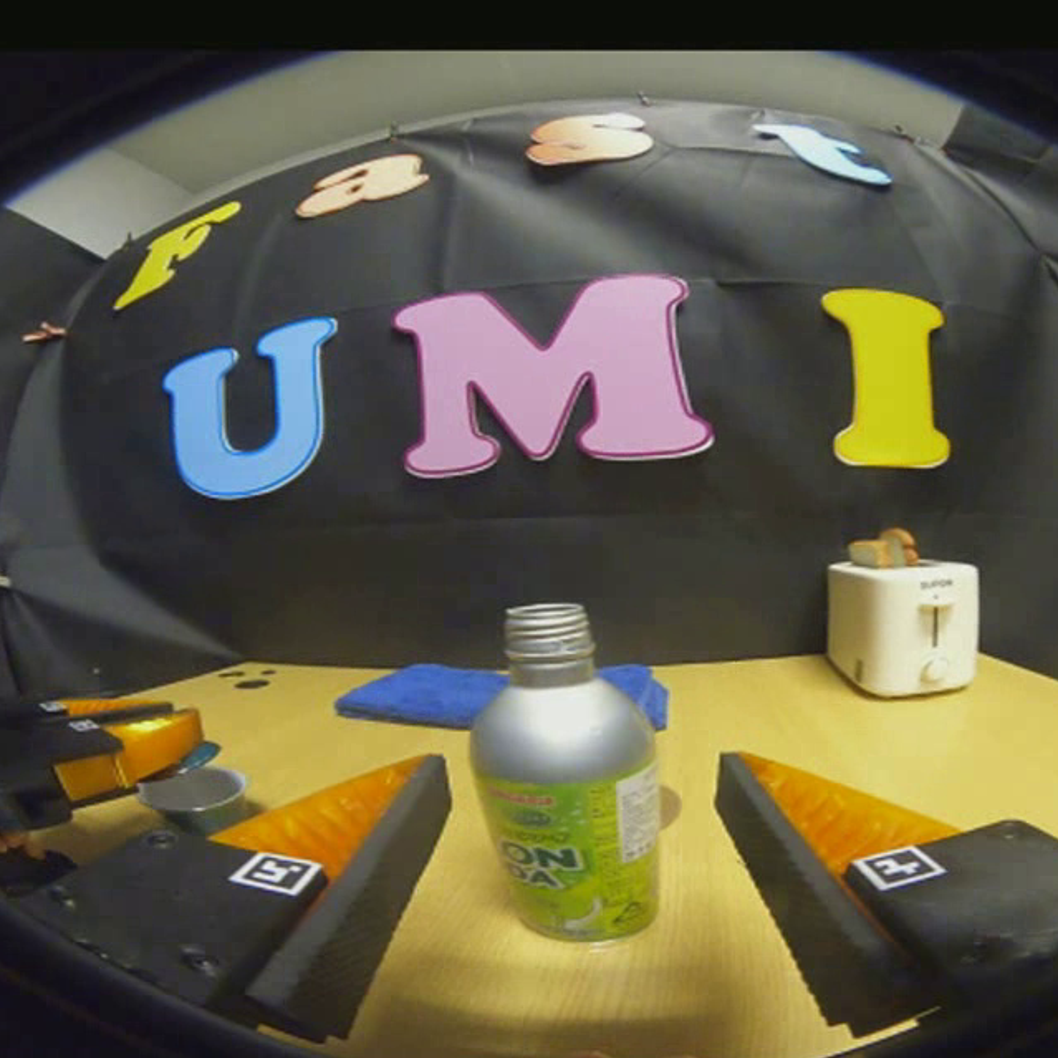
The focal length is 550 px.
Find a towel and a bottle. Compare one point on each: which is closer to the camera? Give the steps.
Towel: pixel (432, 696), depth: about 54.9 cm
Bottle: pixel (565, 742), depth: about 16.0 cm
Compare the depths: 16.0 < 54.9
Closer: bottle
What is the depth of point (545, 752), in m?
0.160
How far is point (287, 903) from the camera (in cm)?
6.8
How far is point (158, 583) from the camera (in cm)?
73.1
